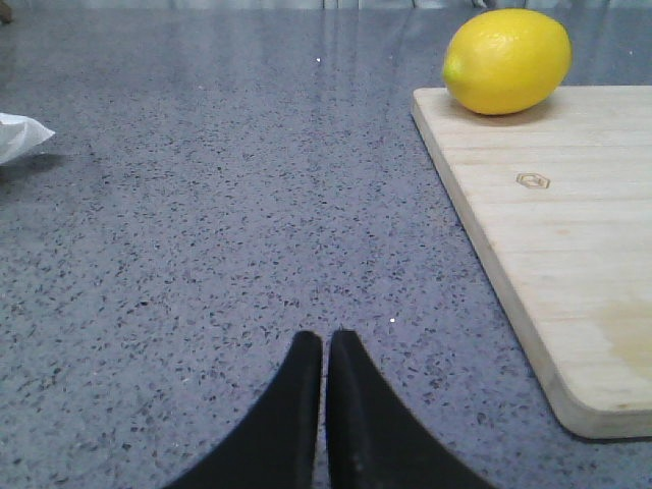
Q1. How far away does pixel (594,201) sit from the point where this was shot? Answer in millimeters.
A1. 254 mm

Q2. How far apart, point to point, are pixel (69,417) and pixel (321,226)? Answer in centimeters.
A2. 14.1 cm

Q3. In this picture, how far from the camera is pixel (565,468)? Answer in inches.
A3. 6.3 in

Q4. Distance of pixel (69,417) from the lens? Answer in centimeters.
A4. 17.4 cm

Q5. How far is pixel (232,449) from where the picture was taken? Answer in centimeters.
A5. 6.9 cm

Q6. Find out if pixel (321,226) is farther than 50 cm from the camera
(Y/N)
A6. N

